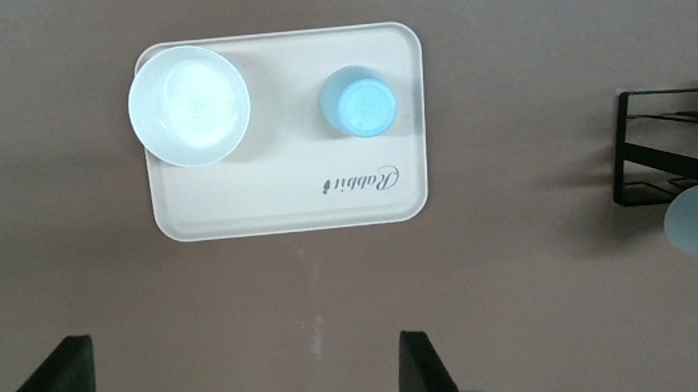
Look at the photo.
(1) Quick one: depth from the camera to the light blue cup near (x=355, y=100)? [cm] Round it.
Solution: 47
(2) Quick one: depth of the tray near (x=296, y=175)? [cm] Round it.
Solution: 58
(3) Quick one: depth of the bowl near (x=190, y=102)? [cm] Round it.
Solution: 55
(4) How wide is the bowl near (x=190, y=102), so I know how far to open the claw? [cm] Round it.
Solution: 12
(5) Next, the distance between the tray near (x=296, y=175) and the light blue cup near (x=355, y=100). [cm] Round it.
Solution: 14
